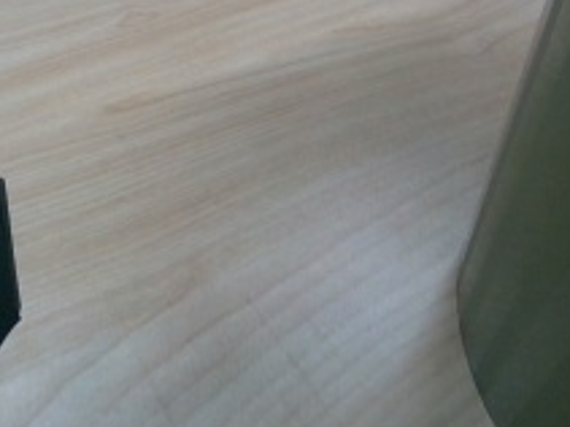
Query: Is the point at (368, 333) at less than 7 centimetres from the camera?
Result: no
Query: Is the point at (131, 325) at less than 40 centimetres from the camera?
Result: yes
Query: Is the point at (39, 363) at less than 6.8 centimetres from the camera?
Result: no
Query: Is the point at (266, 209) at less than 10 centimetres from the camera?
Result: no
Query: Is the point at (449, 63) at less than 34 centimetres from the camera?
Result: yes
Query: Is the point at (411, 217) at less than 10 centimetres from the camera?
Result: no
